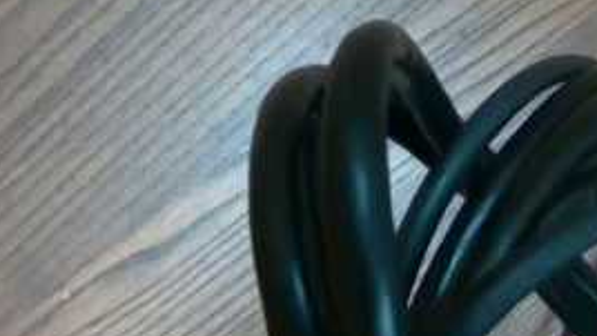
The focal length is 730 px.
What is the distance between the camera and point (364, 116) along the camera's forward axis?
0.070 metres

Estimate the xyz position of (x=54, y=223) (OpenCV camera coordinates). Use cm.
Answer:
(-10.1, 2.2, 32.9)

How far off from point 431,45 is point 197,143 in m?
0.115

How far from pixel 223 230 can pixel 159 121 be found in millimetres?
57

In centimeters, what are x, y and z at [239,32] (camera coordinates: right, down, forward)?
(-2.6, -6.3, 33.8)

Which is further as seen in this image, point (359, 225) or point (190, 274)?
point (190, 274)

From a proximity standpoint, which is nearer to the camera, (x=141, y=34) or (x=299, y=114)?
(x=299, y=114)

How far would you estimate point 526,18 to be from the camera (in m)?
0.331

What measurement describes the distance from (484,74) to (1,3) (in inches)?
8.77

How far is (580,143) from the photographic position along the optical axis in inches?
3.39

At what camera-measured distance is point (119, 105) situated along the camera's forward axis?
33.5 centimetres

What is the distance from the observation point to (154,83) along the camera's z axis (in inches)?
13.23

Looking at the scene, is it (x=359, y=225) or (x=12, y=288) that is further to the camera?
(x=12, y=288)

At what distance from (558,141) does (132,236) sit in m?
0.262

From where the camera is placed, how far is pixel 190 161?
33.0 cm

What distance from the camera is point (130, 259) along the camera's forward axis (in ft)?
1.067

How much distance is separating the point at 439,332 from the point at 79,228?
0.273 meters

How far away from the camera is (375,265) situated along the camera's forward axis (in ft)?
0.224

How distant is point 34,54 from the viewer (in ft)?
1.119

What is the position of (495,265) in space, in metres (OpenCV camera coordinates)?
(0.022, 0.011, 0.079)
